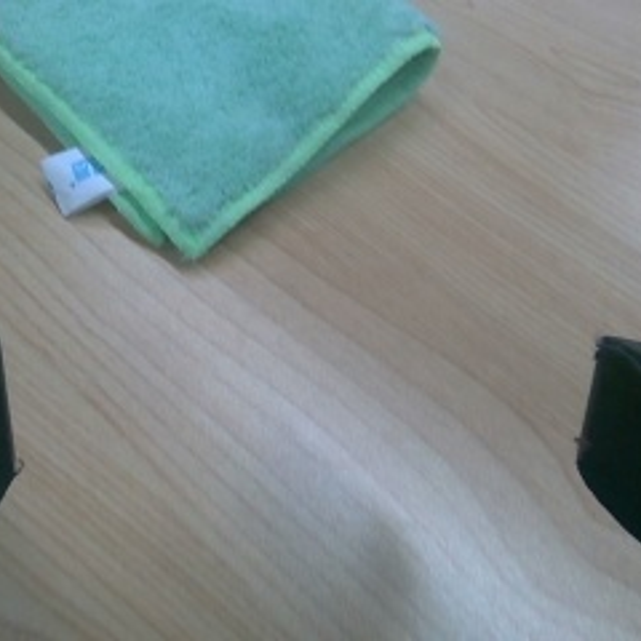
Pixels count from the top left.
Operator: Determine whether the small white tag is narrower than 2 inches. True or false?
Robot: true
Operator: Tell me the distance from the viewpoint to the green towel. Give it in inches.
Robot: The green towel has a depth from the camera of 7.7 inches.
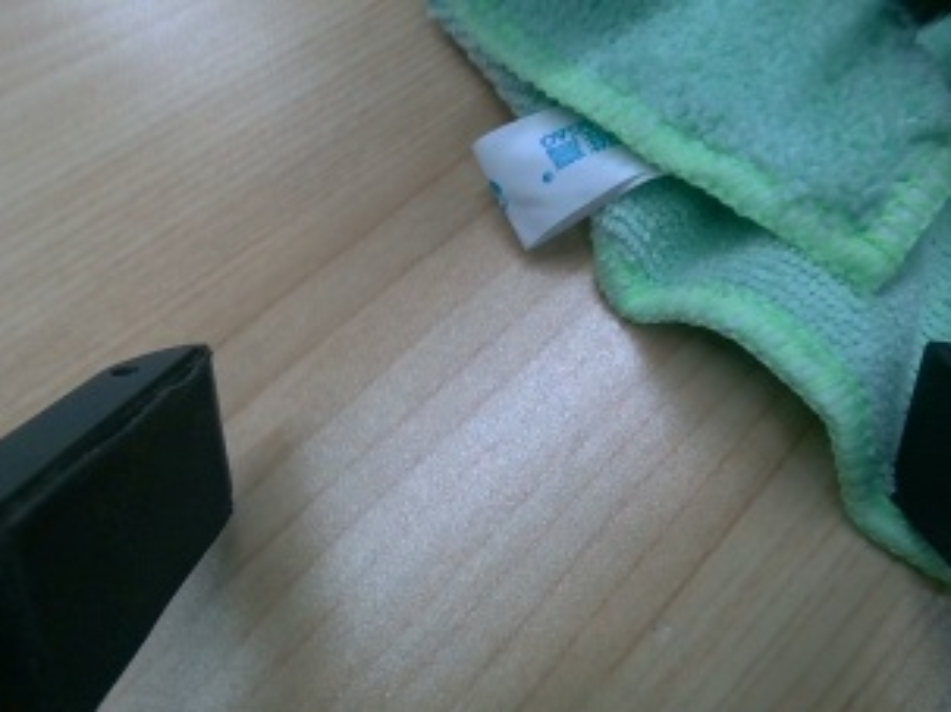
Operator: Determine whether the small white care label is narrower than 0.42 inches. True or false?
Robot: false
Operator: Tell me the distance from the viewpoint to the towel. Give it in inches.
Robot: The towel has a depth from the camera of 3.7 inches.
